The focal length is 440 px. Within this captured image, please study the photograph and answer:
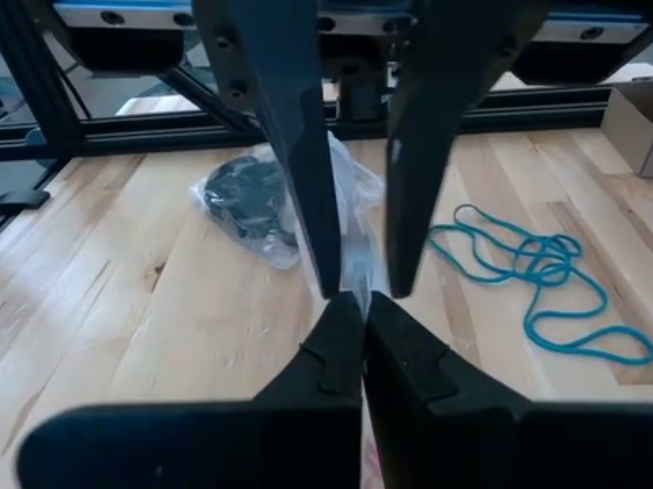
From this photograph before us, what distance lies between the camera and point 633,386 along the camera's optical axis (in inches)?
9.84

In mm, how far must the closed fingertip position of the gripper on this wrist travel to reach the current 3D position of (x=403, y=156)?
41

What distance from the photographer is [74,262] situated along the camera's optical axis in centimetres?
37.8

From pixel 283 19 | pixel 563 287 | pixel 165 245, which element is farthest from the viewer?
pixel 165 245

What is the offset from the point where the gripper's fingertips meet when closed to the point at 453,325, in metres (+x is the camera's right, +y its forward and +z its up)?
(0.075, 0.184, -0.036)

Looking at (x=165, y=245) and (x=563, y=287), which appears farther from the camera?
(x=165, y=245)

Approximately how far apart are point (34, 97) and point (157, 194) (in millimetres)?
195

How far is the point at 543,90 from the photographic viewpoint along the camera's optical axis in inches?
20.81

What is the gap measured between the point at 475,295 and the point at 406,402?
0.261 metres

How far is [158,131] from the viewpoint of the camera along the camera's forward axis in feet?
1.754

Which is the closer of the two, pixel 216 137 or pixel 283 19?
pixel 283 19

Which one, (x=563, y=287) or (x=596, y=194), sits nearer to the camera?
(x=563, y=287)

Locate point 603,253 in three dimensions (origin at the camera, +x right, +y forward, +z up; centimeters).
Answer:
(21.1, 33.4, -0.7)

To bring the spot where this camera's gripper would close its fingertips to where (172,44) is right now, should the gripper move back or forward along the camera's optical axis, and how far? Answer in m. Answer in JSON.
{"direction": "forward", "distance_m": 0.038}

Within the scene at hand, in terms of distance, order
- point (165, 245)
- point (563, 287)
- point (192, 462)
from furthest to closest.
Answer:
point (165, 245)
point (563, 287)
point (192, 462)

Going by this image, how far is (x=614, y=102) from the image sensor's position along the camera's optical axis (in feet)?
1.481

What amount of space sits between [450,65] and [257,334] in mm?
233

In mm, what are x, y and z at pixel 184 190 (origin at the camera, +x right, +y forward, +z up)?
(-147, 453, 56)

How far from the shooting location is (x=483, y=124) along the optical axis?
49.7 centimetres

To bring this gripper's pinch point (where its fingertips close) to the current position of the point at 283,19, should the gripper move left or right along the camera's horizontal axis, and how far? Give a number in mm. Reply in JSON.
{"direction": "left", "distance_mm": 20}

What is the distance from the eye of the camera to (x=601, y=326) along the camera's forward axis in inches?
11.14

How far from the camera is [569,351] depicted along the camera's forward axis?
0.886 ft

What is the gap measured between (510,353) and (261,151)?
29.6 centimetres

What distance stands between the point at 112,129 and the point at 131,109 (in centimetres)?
8.4

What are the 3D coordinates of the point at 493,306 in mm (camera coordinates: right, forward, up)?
(115, 304, -43)

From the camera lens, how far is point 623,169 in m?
0.422

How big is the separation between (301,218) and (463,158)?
0.390 metres
